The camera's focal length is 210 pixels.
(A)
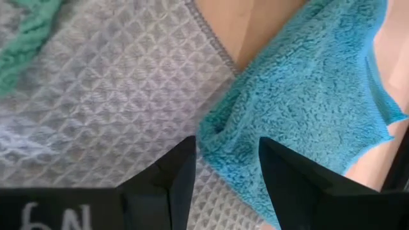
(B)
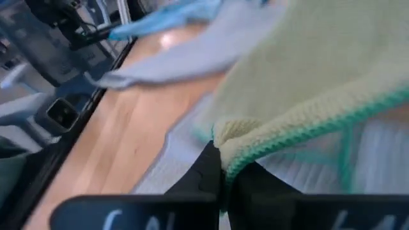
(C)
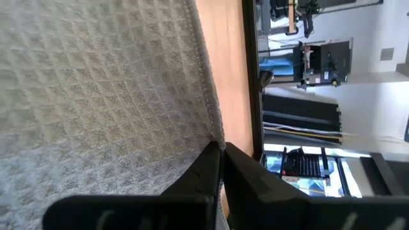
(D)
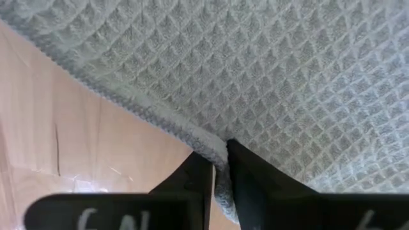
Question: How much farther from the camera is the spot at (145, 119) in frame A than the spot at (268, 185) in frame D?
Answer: 3.4 cm

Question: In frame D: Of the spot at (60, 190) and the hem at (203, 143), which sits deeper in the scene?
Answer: the spot at (60, 190)

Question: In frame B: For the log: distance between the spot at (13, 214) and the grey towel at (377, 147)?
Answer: 40.3 cm

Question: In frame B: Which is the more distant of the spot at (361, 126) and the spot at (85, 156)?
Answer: the spot at (85, 156)

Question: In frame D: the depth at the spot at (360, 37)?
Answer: 8.8 cm

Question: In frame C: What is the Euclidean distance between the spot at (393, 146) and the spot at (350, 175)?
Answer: 88.8 cm

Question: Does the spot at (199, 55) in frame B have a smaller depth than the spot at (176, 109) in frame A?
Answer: nope

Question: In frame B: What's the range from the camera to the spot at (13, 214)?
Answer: 26.1 cm

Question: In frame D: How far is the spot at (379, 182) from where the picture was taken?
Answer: 11.9 cm

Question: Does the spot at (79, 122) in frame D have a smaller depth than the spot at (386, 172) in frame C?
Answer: yep

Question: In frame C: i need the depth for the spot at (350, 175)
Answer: 385.3 cm

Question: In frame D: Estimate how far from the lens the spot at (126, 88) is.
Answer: 9.1 cm

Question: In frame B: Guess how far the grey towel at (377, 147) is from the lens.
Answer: 16.6 cm

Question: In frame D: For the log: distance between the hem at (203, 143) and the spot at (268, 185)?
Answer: 3.7 cm

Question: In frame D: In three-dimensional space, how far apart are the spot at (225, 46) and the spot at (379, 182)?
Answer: 11.9 cm

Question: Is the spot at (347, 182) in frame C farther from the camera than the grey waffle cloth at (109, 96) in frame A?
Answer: yep

